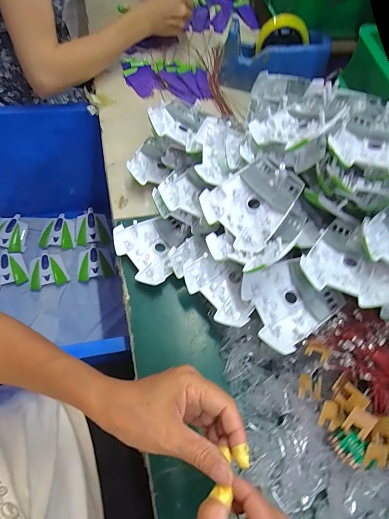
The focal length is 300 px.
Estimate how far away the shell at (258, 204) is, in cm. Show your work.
Edges: (293, 172), (235, 248)
Real span ≈ 11.9 cm
Apparent span = √((293 - 235)² + (248 - 172)²) = 96 px
Depth = focal length × real span / apparent span = 300 × 11.9 / 96 = 37.2 cm
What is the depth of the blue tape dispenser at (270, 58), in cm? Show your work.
Edges: (223, 49), (327, 67)
Real span ≈ 19.5 cm
Apparent span = √((327 - 223)² + (67 - 49)²) = 106 px
Depth = focal length × real span / apparent span = 300 × 19.5 / 106 = 55.2 cm
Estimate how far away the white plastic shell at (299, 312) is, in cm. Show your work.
Edges: (244, 274), (304, 340)
Real span ≈ 10.6 cm
Apparent span = √((304 - 244)² + (340 - 274)²) = 89 px
Depth = focal length × real span / apparent span = 300 × 10.6 / 89 = 35.7 cm
